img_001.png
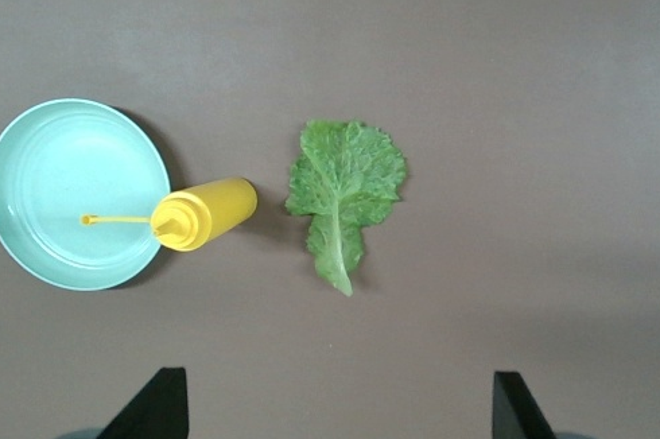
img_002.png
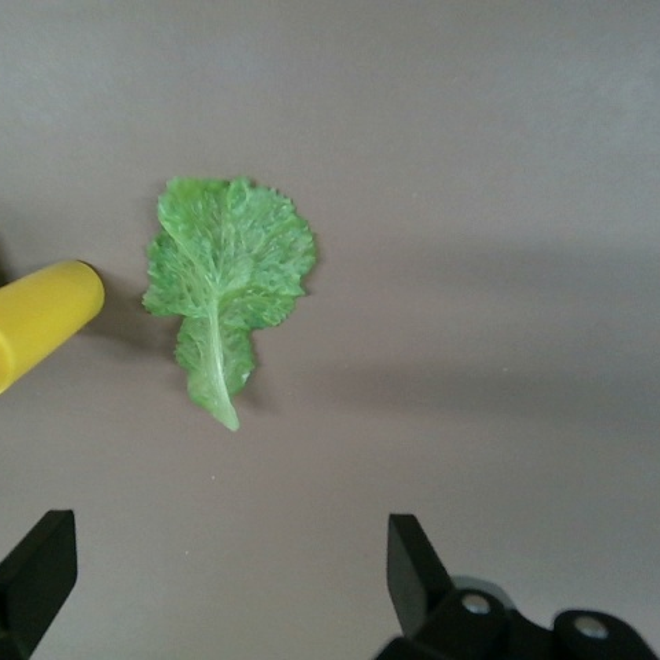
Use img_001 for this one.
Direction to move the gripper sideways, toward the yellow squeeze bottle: left.
